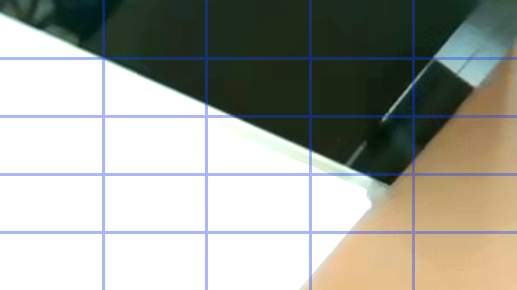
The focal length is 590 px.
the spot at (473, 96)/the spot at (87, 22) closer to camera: spot at (87, 22)
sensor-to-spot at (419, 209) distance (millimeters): 992
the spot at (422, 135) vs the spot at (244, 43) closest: spot at (244, 43)
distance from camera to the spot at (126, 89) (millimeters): 610
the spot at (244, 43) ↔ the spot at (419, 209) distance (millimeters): 442
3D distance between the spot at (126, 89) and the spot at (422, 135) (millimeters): 676
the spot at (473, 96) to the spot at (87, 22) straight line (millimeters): 650
